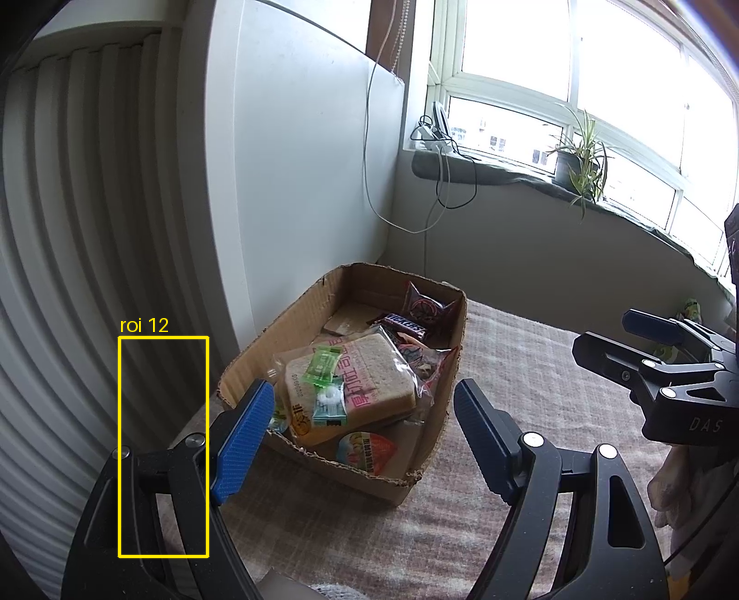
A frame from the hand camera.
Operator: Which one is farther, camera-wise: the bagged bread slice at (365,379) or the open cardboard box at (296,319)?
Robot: The open cardboard box.
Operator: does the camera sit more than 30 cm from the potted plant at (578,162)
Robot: Yes.
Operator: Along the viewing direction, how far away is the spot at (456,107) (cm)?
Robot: Around 116.3 cm.
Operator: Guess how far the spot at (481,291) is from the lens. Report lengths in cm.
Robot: Around 82.4 cm.
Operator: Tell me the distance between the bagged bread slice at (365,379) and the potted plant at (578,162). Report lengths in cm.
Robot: Around 77.1 cm.
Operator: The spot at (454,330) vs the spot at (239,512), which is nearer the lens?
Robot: The spot at (239,512).
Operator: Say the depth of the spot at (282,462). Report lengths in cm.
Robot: Around 21.0 cm.
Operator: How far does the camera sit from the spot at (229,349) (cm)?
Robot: Around 30.0 cm.
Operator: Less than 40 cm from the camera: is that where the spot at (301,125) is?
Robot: Yes.
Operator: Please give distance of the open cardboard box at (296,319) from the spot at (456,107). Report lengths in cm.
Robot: Around 147.5 cm.
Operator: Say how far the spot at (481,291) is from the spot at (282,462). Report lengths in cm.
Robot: Around 77.1 cm.
